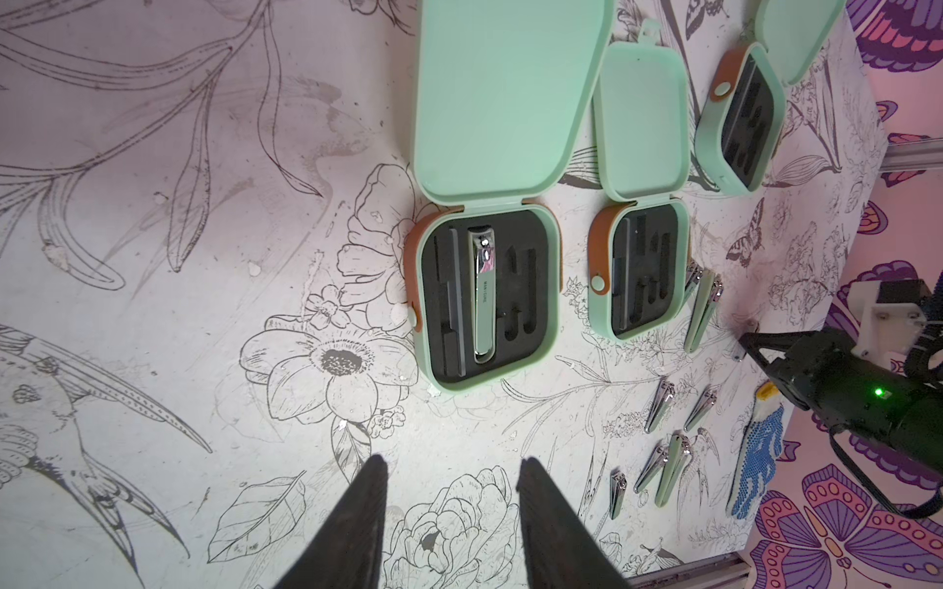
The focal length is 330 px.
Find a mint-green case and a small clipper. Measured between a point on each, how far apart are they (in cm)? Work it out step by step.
Mint-green case: pixel (793, 23), depth ~ 31.3 cm
Small clipper: pixel (483, 234), depth ~ 20.3 cm
Difference across the image ~ 36.7 cm
Depth difference = 31.3 - 20.3 = 11.0 cm
Straight-line distance = sqrt(difference across the image**2 + depth difference**2) = sqrt(36.7**2 + 11.0**2) = 38.3 cm
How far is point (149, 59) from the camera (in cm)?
13.5
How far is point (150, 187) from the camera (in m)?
0.142
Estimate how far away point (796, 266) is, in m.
0.470
